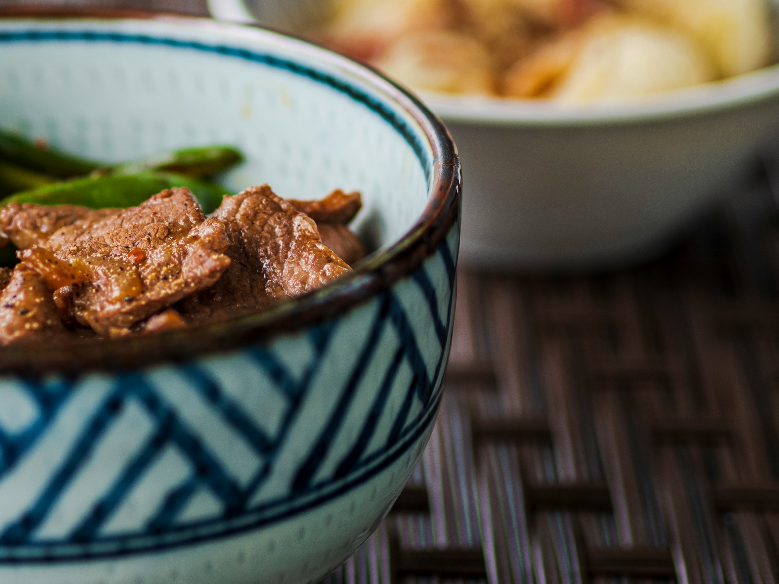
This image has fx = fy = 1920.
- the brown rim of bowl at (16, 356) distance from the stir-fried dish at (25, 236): 6.8 cm
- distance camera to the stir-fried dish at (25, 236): 29.2 cm
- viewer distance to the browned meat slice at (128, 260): 27.6 cm
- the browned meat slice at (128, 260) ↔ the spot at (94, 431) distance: 4.9 cm
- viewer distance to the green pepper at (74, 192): 30.8 cm
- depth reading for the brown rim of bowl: 22.6 cm
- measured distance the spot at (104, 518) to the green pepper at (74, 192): 8.3 cm
